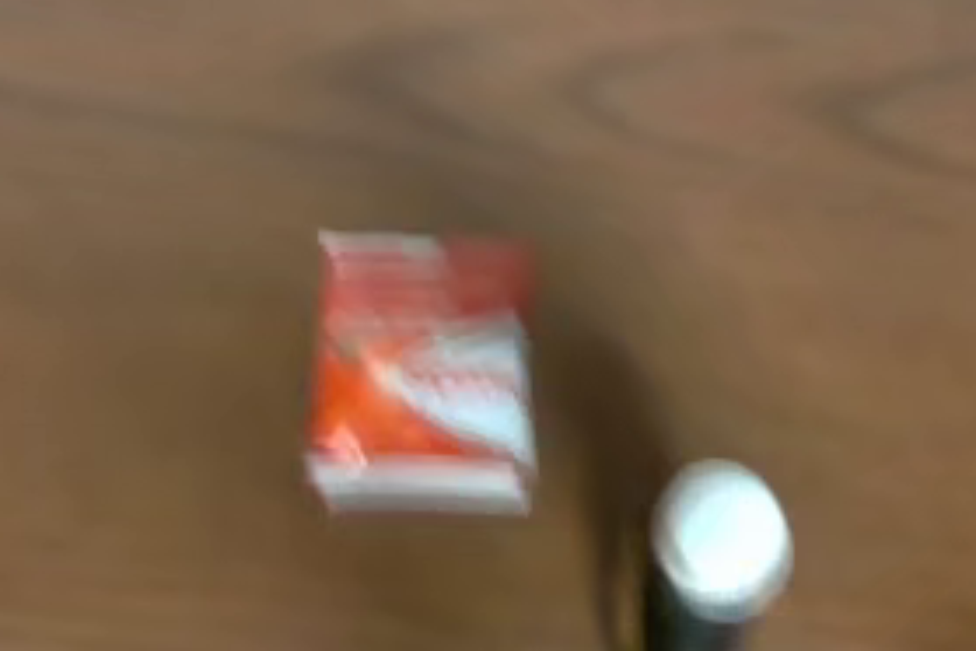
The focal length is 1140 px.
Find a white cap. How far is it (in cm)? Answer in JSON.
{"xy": [722, 530], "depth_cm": 28.0}
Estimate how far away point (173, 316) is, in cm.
40.1
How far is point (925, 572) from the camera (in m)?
0.405
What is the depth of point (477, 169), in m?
0.445
